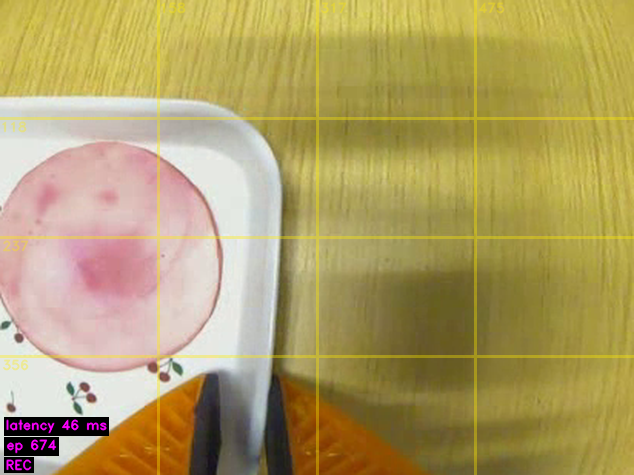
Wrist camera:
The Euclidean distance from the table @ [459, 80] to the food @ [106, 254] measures 0.15 m.
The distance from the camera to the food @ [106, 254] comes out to 0.16 m.
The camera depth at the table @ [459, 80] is 0.18 m.
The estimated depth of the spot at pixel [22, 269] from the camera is 0.16 m.
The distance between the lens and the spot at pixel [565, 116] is 0.18 m.
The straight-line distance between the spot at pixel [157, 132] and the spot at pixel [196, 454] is 0.12 m.
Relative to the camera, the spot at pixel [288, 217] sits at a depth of 0.17 m.
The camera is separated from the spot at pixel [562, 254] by 0.17 m.
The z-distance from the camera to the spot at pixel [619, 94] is 0.18 m.
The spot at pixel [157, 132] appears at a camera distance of 0.17 m.
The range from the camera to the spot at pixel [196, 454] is 0.11 m.
